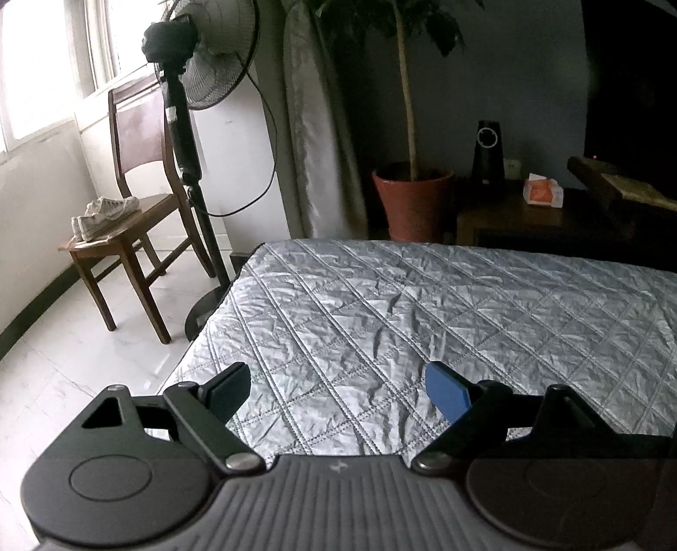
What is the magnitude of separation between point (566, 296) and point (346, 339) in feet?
0.88

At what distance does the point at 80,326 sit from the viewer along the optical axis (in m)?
1.03

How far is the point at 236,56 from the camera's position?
0.59 metres

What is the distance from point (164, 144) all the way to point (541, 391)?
106.5cm

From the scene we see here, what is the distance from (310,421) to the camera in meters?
0.25

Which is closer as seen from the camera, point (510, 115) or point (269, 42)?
point (269, 42)

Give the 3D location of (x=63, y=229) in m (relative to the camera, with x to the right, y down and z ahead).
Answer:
(-1.408, -0.263, 1.214)

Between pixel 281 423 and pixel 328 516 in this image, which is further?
pixel 281 423

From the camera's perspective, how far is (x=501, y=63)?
0.76m

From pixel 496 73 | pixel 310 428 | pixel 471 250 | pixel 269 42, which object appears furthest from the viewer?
pixel 496 73

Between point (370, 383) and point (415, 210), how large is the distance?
0.59 m

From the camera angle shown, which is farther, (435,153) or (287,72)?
(435,153)

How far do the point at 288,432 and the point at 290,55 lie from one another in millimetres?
852

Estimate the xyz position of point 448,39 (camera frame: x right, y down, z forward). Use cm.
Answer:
(22.0, -48.1, 50.5)

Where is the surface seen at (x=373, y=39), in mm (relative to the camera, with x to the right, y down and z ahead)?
(111, -753, 833)

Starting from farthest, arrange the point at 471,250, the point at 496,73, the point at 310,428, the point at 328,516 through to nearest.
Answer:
the point at 496,73, the point at 471,250, the point at 310,428, the point at 328,516

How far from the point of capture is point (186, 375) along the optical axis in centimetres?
30.6

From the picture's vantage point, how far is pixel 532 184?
0.77m

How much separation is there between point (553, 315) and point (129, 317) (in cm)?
126.2

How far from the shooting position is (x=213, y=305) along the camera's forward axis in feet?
3.16

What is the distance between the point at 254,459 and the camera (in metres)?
0.06

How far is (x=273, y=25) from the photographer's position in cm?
66.4

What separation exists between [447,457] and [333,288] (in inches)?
13.30
